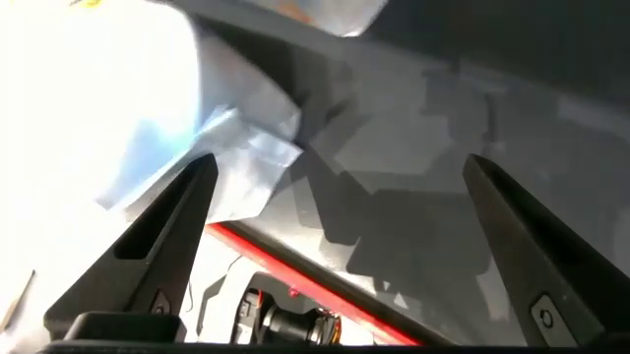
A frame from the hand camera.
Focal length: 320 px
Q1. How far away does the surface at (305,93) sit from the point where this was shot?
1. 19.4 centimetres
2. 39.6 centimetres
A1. 1. 19.4 centimetres

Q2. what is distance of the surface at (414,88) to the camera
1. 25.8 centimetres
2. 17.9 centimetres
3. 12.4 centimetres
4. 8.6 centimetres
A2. 2. 17.9 centimetres

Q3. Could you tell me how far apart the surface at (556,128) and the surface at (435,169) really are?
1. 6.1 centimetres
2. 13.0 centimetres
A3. 1. 6.1 centimetres

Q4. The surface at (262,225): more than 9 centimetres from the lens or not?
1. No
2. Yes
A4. 2. Yes

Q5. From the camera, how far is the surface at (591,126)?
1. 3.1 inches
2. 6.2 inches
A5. 2. 6.2 inches

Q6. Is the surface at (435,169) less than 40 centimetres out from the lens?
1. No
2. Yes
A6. 2. Yes

